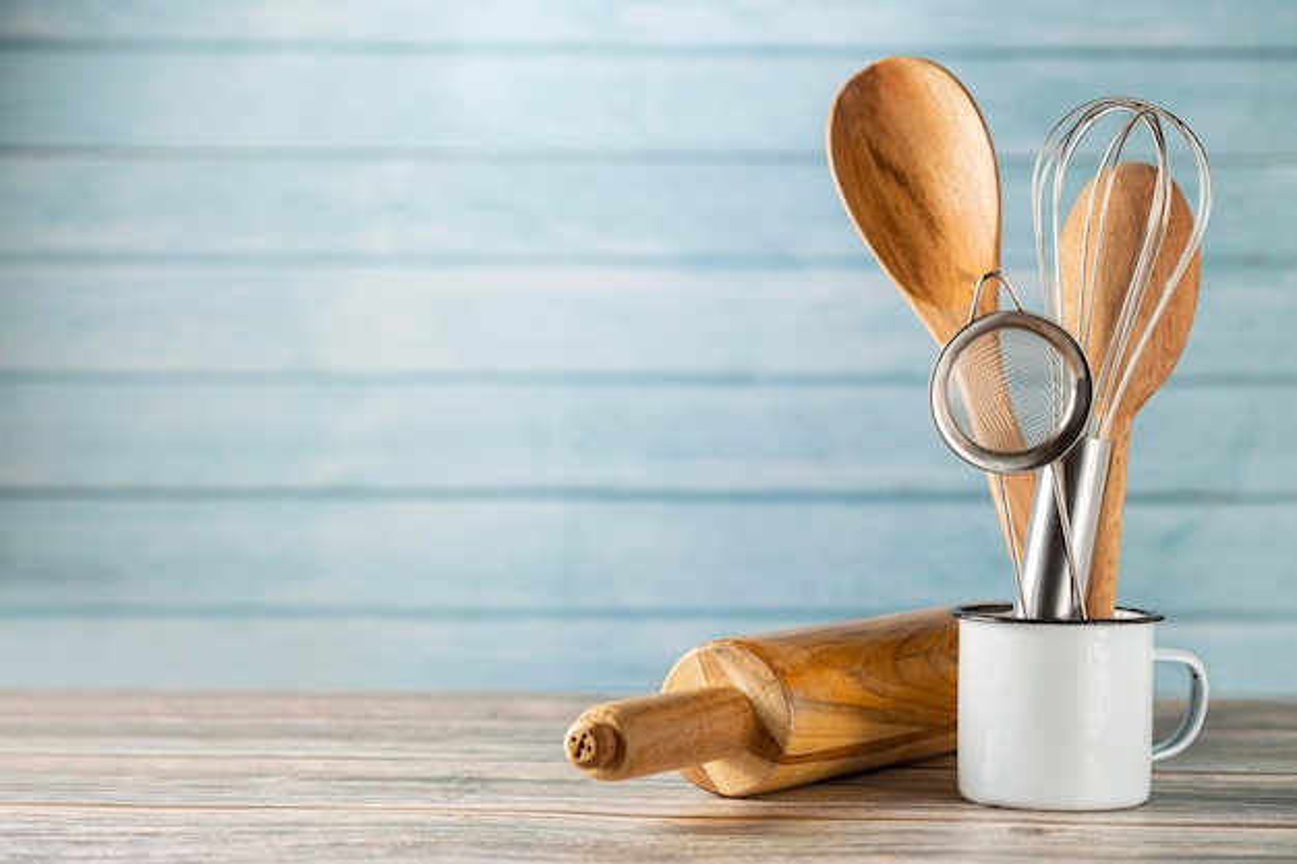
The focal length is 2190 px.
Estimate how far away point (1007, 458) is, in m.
0.856
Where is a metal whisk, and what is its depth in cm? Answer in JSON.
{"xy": [1097, 330], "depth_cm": 92.4}
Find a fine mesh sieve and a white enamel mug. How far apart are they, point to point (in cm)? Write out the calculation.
Fine mesh sieve: pixel (1012, 400), depth ≈ 87.3 cm
White enamel mug: pixel (1063, 709), depth ≈ 86.3 cm
Offset in the image plane ≈ 12.3 cm
Depth offset = 87.3 - 86.3 = 1.0 cm
Distance = sqrt(offset in the image plane^2 + depth offset^2) = sqrt(12.3^2 + 1.0^2) = 12.3 cm
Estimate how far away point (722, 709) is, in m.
0.876
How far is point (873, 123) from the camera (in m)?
0.957
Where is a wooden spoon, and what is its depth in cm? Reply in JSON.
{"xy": [923, 199], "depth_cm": 94.5}
